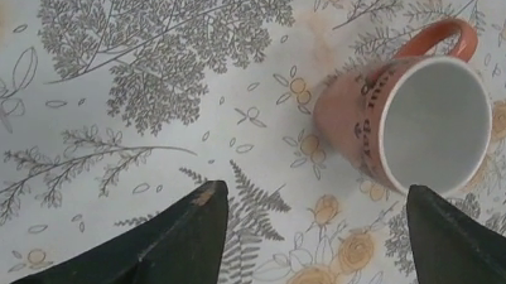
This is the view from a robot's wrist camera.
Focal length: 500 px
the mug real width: 3.0 inches.
